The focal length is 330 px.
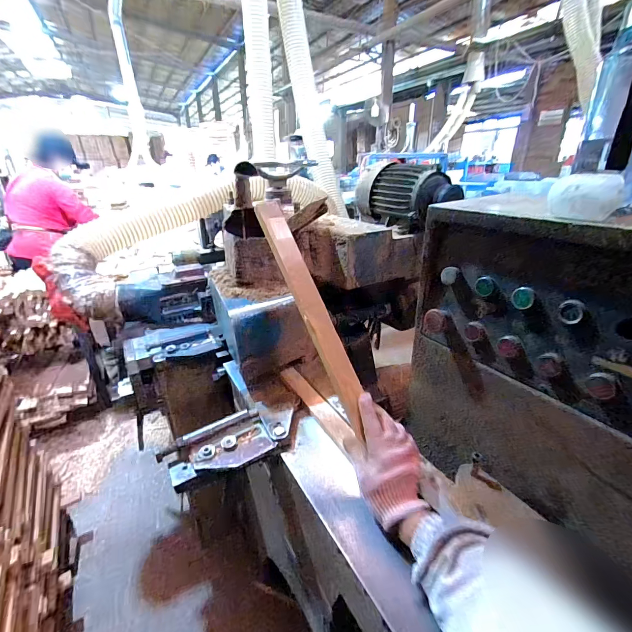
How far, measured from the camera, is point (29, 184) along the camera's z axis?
1.883 m

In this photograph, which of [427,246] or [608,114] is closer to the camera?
[608,114]

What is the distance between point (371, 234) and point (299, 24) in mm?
1520

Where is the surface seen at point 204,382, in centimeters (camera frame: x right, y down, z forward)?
(-33.0, 19.8, 98.2)

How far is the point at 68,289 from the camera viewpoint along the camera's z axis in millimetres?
973

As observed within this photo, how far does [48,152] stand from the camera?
2.042m

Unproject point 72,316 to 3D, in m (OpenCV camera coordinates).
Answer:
(-0.746, 0.001, 1.015)

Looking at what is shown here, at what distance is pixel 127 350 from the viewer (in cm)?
94.9

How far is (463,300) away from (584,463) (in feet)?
0.843

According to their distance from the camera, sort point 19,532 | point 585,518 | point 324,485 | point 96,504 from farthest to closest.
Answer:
point 96,504 > point 19,532 > point 324,485 > point 585,518

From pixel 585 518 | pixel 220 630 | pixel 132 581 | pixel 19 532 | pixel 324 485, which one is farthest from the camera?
pixel 132 581

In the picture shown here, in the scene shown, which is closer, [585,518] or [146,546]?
[585,518]

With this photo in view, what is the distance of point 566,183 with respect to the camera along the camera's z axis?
36.9 centimetres

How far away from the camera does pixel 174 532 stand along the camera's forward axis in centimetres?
129.7

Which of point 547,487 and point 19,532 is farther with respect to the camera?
point 19,532

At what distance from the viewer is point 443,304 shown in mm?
547

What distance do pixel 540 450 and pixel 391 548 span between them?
9.83 inches

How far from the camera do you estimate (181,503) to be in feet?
4.545

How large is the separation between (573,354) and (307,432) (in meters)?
0.457

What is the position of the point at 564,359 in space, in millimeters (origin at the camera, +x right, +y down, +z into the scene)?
(312, 55, 416)

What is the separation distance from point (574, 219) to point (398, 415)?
93.1cm

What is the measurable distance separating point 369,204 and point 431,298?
51.1cm

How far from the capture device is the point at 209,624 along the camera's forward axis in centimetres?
102.8
